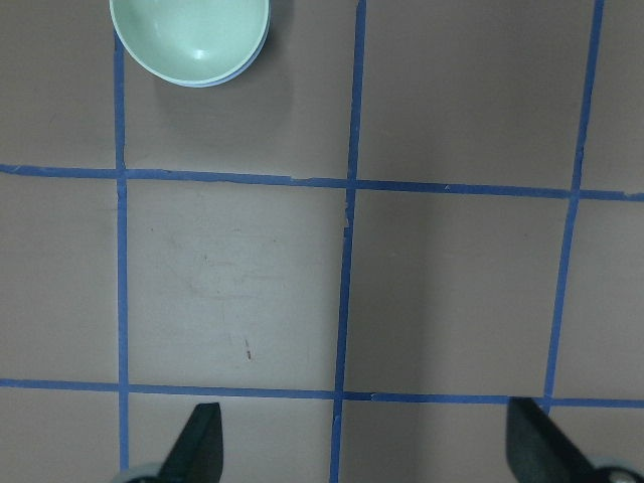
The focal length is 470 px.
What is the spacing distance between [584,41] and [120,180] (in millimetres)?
503

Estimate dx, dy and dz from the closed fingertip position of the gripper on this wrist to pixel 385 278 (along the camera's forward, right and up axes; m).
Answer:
(0.353, 0.055, 0.019)

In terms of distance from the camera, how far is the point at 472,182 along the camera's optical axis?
0.500m

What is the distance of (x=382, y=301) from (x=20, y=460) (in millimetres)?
457

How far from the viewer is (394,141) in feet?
1.611

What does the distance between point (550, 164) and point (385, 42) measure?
0.217m

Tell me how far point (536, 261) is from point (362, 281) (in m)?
0.194

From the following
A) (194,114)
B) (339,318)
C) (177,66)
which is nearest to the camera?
(177,66)

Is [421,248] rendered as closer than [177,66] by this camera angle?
No

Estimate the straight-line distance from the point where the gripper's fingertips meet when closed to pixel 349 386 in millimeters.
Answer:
388

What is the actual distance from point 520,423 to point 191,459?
0.300 ft

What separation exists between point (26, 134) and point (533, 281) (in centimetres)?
56.3

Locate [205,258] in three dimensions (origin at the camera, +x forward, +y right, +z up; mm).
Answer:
(506, -129, -16)

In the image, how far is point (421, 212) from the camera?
50.3 centimetres

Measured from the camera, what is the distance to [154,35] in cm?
45.3

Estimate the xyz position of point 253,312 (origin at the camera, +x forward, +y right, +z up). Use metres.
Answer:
(0.516, -0.079, -0.076)

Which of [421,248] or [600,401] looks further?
[600,401]

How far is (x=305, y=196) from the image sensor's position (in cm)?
49.8

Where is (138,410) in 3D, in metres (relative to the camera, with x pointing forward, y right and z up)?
(0.531, -0.212, -0.190)

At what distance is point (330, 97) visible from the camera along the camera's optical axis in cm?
48.2

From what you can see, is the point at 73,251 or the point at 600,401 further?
the point at 600,401

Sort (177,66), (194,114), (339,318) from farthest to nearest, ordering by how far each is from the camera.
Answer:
(339,318)
(194,114)
(177,66)

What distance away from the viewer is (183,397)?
53.0 centimetres

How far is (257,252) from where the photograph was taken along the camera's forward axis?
1.660ft

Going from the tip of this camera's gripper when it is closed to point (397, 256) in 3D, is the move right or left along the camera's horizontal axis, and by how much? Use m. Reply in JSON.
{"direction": "right", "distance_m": 0.068}

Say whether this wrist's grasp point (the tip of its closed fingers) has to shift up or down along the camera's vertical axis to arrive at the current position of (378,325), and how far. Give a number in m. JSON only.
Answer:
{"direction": "down", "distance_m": 0.034}

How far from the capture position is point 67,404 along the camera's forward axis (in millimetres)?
528
